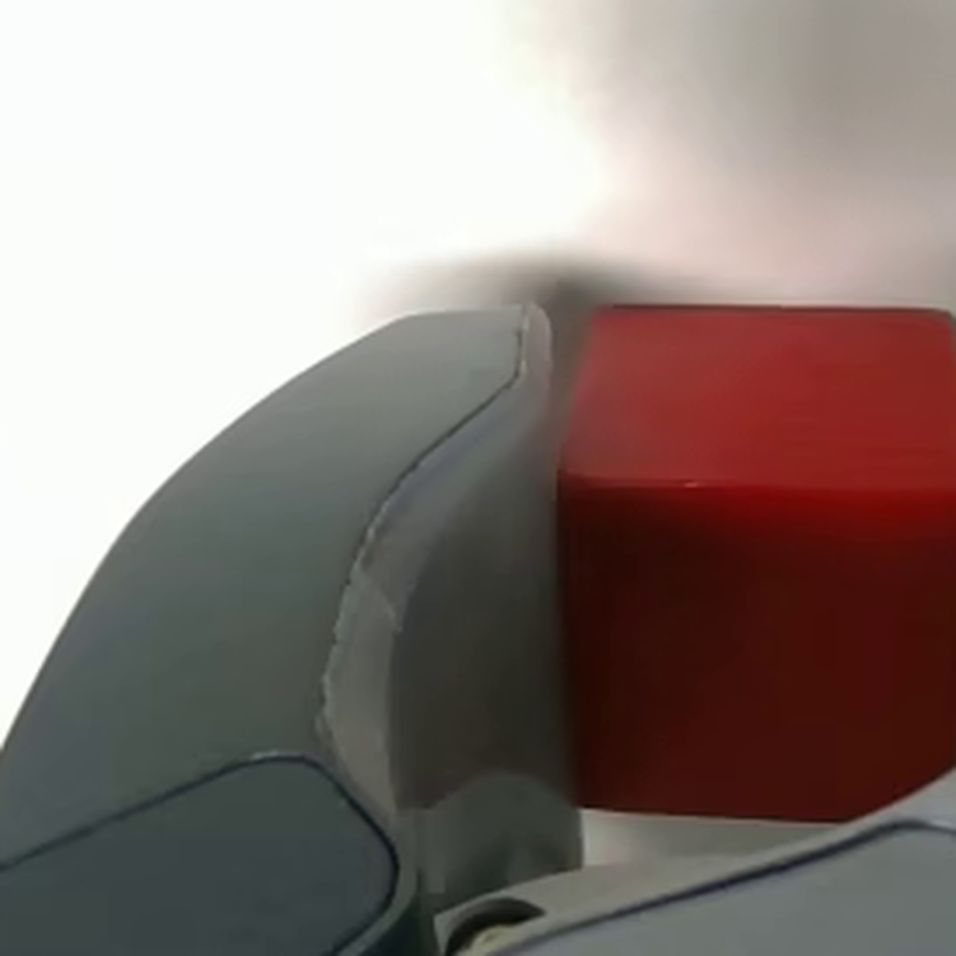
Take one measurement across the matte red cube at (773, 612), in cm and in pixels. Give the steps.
Actual size ≈ 5.6 cm
Edges: (773, 309), (773, 817)
Apparent size = 817 - 309 = 508 px
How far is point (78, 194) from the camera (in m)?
0.17
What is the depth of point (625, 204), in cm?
15.8
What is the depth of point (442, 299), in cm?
16.6
